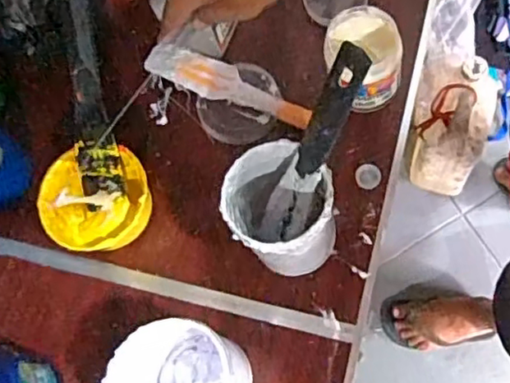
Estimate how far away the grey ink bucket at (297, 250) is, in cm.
61.4
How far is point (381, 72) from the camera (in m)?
0.661
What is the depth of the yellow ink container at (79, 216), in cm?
66.9
